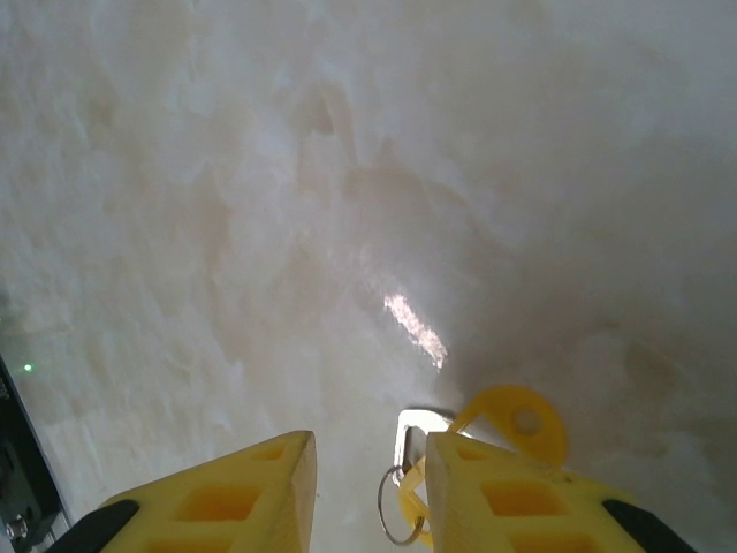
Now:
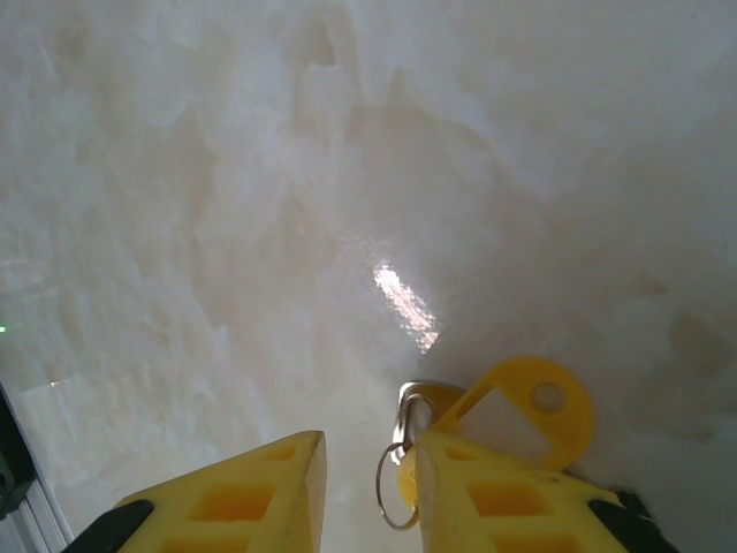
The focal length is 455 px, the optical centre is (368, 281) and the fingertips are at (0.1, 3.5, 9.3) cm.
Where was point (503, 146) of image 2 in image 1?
[479, 205]
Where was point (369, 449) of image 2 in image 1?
[371, 473]
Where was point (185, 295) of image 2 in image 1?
[204, 334]
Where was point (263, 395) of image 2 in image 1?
[275, 425]
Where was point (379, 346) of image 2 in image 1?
[379, 377]
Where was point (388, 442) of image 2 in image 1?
[389, 465]
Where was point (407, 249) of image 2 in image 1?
[400, 291]
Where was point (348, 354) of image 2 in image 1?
[351, 385]
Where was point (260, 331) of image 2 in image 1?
[272, 366]
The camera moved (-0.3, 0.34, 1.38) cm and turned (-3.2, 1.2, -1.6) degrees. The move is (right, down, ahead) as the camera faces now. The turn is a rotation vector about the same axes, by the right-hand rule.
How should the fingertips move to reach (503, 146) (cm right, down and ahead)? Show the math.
Match in image 1: (479, 205)
Lens distortion: small
Corrected for the turn = (479, 205) rotated by (3.2, -1.2, 1.6) degrees = (473, 182)
Parallax in y = 182 - 146 = 36 px
Pixels from centre = 182 - 281 = -99 px
Depth = (focal length * move down - pixels from centre * move ahead) / parallax = (455 * 0.34 - (-99) * 1.38) / 36 = (154.7 - (-136.62)) / 36 = 291.32 / 36 = 8.1 cm
Right of the camera = (x - centre x) * depth / focal length = (503 - 368) * 8.1 / 455 = 2.4 cm
Down from the camera = (y - centre y) * depth / focal length = (146 - 281) * 8.1 / 455 = -2.4 cm
Offset = (right, down, depth) - fingertips = (2.4, -2.4, 8.1) - (0.1, 3.5, 9.3) = (2.3, -5.9, -1.2) cm
If I closed now, would that point be between the fingertips? no
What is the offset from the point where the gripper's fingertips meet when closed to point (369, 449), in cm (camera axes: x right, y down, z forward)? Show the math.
Match in image 1: (371, 473)
Lens distortion: small, but the shift is too small to rely on once the turn is undone
Depth: about 11.3 cm
Right of the camera = (x - centre x) * depth / focal length = (369 - 368) * 11.3 / 455 = 0.0 cm
Down from the camera = (y - centre y) * depth / focal length = (449 - 281) * 11.3 / 455 = 4.2 cm
Offset = (right, down, depth) - fingertips = (0.0, 4.2, 11.3) - (0.1, 3.5, 9.3) = (-0.1, 0.7, 2.0) cm
If I closed now, would that point be between the fingertips? maybe
